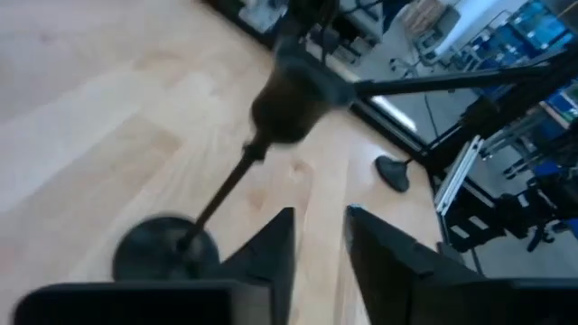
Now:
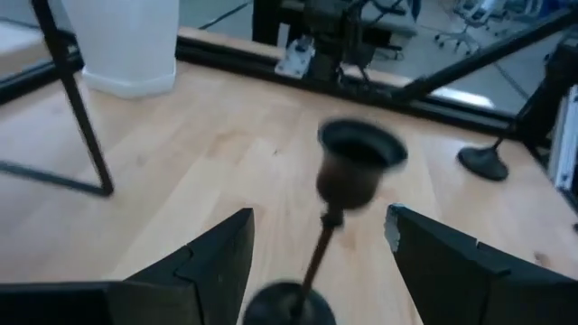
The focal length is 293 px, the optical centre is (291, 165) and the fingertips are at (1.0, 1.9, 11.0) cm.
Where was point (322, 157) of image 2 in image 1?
[268, 78]
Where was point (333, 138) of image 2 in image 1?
[284, 61]
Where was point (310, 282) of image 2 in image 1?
[205, 220]
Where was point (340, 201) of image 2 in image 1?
[269, 130]
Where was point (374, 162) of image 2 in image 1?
[317, 98]
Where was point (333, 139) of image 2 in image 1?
[284, 62]
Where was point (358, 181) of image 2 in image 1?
[296, 113]
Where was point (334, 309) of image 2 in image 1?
[221, 252]
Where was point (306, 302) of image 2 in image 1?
[195, 240]
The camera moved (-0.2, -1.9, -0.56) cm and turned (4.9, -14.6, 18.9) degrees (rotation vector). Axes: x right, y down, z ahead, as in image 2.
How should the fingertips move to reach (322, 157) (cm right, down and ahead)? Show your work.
In image 1: (268, 78)
Lens distortion: small
With the camera's turn undone = (268, 78) rotated by (-4.9, 14.6, -18.9) degrees = (319, 104)
Parallax in y = 104 - 157 = -53 px
Pixels from centre = 104 - 165 = -61 px
Depth = (focal length · move down - pixels from centre · move ahead) / parallax = (293 · (-1.9) - (-61) · (-0.56)) / (-53) = (-556.7 - 34.16) / (-53) = -590.86 / (-53) = 11.1 cm
Right of the camera = (x - centre x) · depth / focal length = (322 - 291) · 11.1 / 293 = 1.2 cm
Down from the camera = (y - centre y) · depth / focal length = (157 - 165) · 11.1 / 293 = -0.3 cm
From the fingertips = (right, down, depth) - fingertips = (1.2, -0.3, 11.1) - (1.0, 1.9, 11.0) = (0.2, -2.2, 0.1) cm
Would the fingertips close on that exact spot? no
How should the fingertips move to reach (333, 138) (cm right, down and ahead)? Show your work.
In image 1: (284, 61)
Lens distortion: small
With the camera's turn undone = (284, 61) rotated by (-4.9, 14.6, -18.9) degrees = (328, 83)
Parallax in y = 83 - 138 = -55 px
Pixels from centre = 83 - 165 = -82 px
Depth = (focal length · move down - pixels from centre · move ahead) / parallax = (293 · (-1.9) - (-82) · (-0.56)) / (-55) = (-556.7 - 45.92) / (-55) = -602.62 / (-55) = 11.0 cm
Right of the camera = (x - centre x) · depth / focal length = (333 - 291) · 11.0 / 293 = 1.6 cm
Down from the camera = (y - centre y) · depth / focal length = (138 - 165) · 11.0 / 293 = -1.0 cm
From the fingertips = (right, down, depth) - fingertips = (1.6, -1.0, 11.0) - (1.0, 1.9, 11.0) = (0.6, -2.9, 0.0) cm
Would the fingertips close on that exact spot? no
